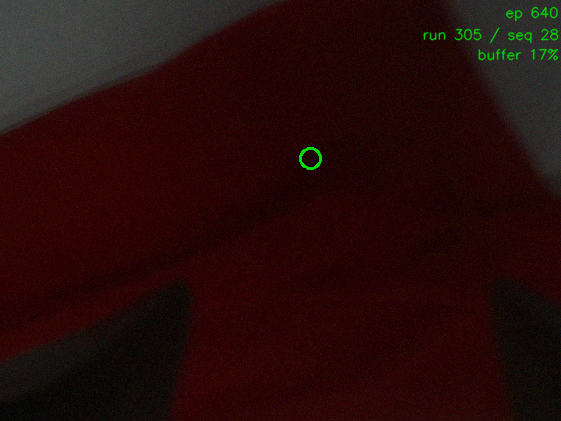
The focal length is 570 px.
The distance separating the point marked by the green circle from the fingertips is 6.3 centimetres.
